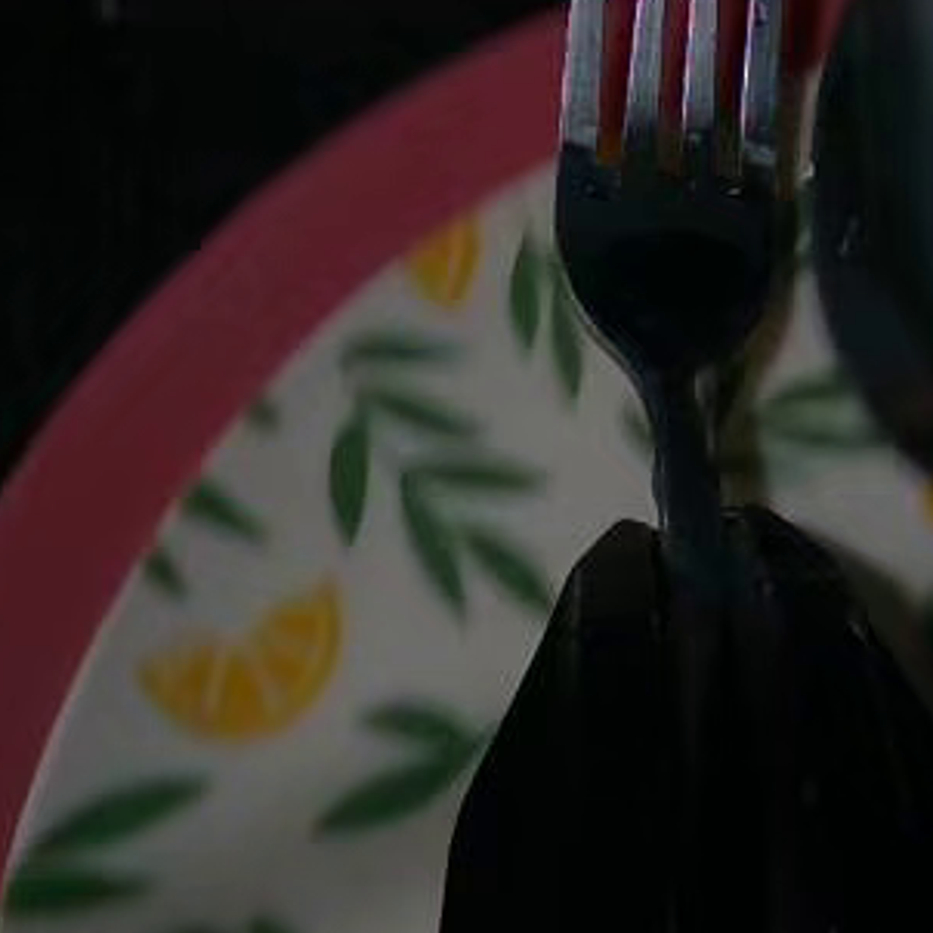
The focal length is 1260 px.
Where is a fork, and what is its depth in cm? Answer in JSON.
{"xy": [668, 211], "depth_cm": 12.8}
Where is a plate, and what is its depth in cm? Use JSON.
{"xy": [276, 551], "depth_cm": 11.9}
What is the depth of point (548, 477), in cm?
12.2
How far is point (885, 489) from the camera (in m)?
0.120
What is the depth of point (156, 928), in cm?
10.3
